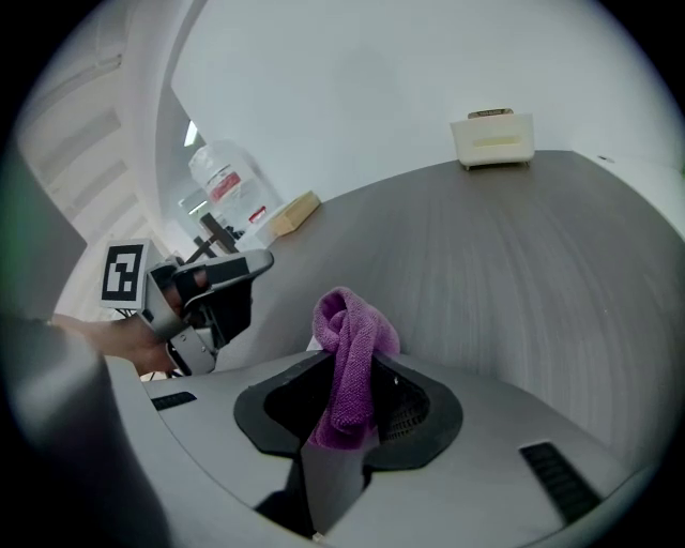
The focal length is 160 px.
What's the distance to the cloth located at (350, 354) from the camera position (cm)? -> 9.1
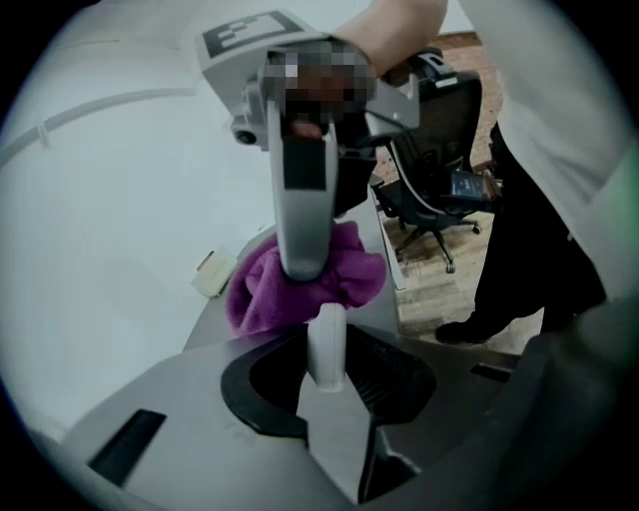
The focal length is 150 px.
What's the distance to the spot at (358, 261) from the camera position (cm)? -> 10.2
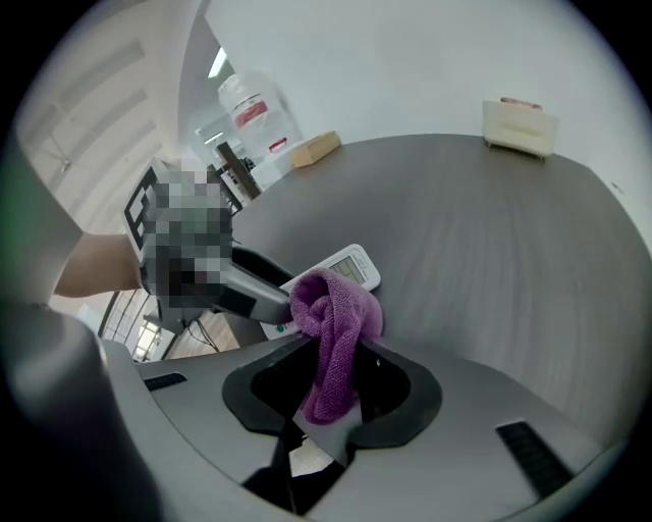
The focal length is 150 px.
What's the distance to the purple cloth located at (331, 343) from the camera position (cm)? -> 9.0
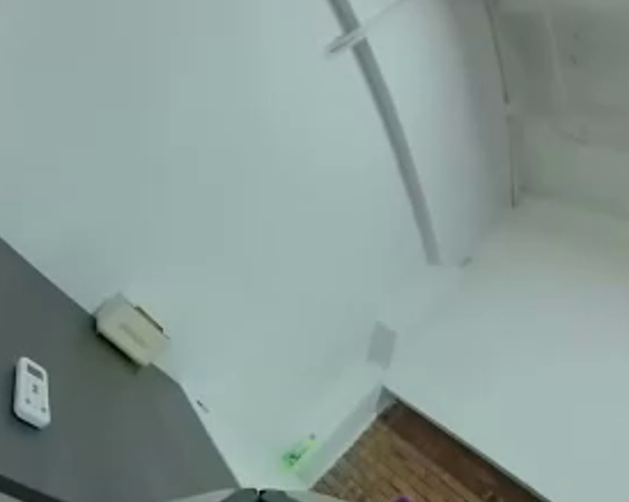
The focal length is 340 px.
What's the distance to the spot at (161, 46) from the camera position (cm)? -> 91.2
